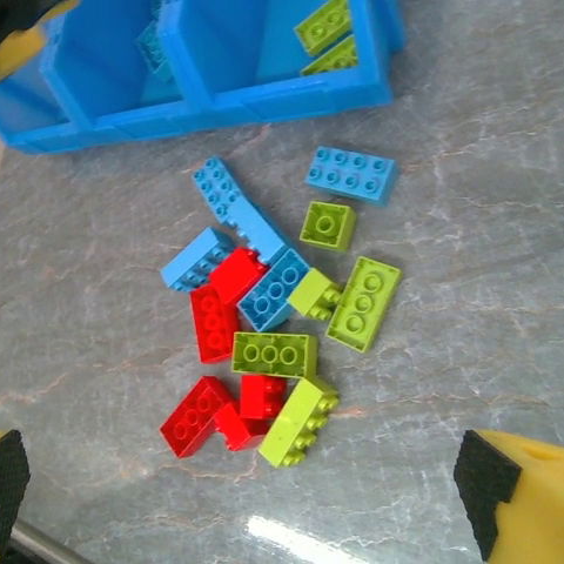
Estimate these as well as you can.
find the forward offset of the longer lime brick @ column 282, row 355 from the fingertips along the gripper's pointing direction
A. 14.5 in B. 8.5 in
B.
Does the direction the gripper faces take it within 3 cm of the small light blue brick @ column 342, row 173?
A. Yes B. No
B.
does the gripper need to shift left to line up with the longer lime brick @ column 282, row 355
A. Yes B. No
B.
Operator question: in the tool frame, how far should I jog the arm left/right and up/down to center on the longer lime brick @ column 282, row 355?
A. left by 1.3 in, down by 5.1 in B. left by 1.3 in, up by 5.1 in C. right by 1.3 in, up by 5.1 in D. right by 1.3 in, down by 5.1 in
D.
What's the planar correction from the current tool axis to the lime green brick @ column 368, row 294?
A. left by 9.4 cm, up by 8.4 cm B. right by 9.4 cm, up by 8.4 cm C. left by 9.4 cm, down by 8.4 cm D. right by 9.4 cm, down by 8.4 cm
D.
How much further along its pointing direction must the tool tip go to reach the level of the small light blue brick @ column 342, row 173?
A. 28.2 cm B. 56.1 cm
A.
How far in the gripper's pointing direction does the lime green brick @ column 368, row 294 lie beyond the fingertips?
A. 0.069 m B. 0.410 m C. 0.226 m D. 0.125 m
C.
